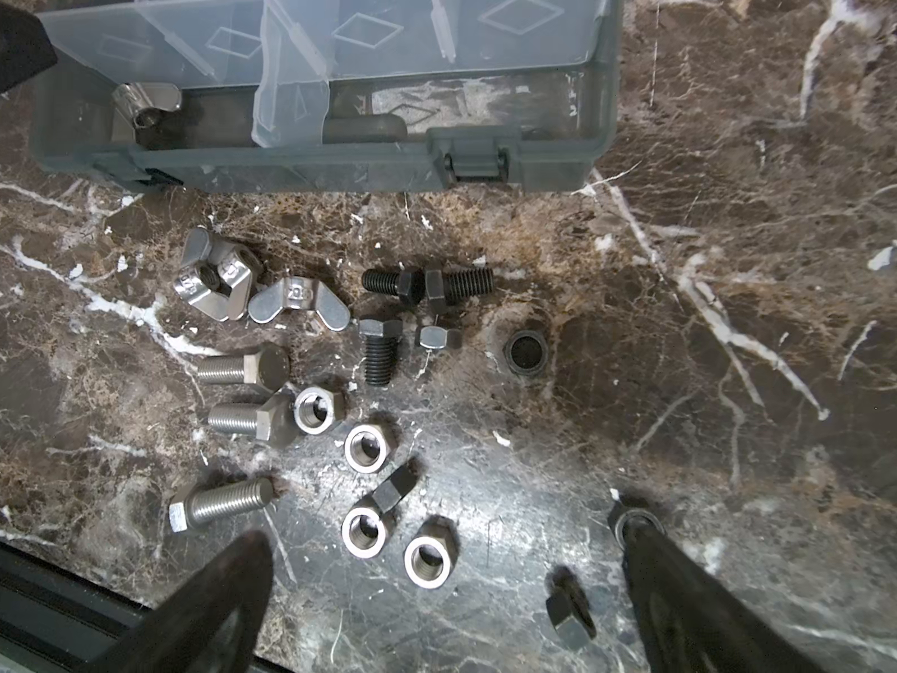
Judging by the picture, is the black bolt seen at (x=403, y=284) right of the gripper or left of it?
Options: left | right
left
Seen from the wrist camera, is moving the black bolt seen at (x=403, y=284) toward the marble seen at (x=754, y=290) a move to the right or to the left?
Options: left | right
right
